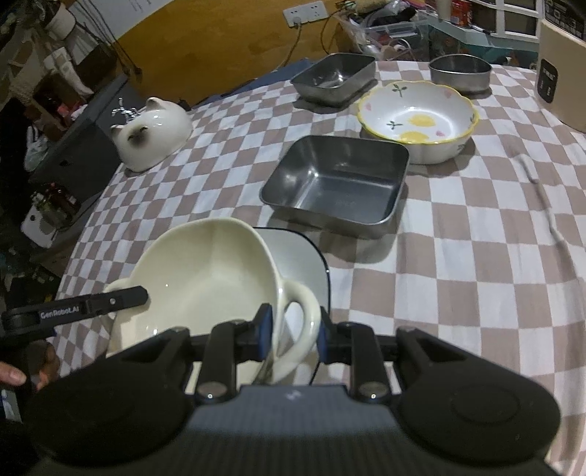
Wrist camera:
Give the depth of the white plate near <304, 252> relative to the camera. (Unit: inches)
8.6

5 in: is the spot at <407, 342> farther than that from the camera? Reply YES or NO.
NO

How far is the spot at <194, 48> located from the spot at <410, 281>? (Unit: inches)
49.0

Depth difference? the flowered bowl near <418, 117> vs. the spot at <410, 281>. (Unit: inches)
3.4

